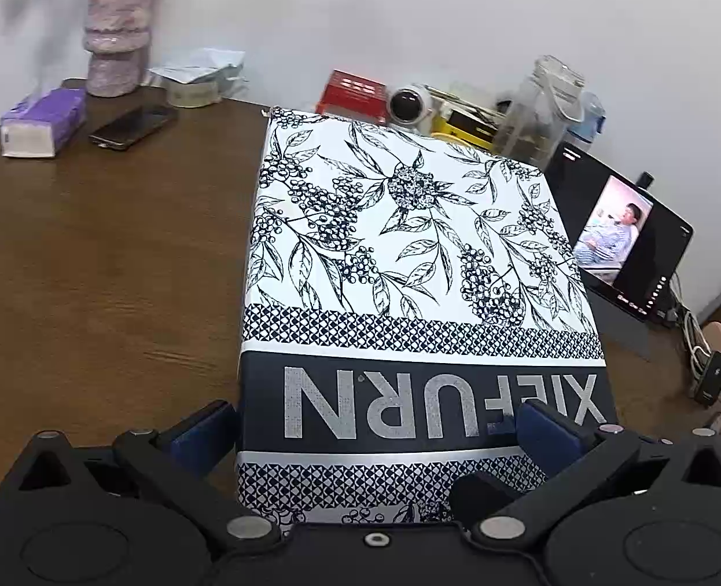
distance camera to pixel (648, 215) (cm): 58.7
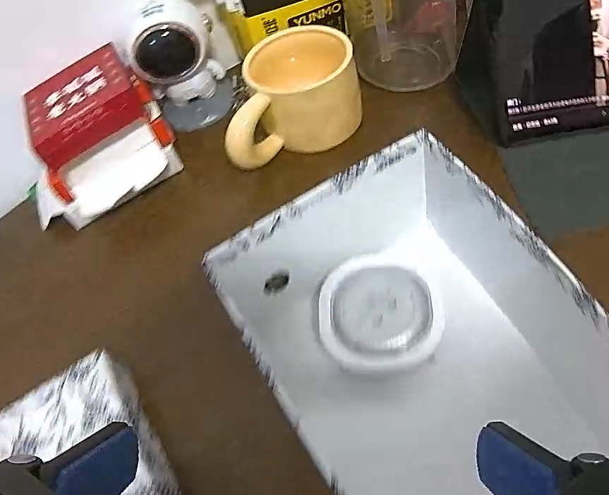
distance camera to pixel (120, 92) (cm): 41.8
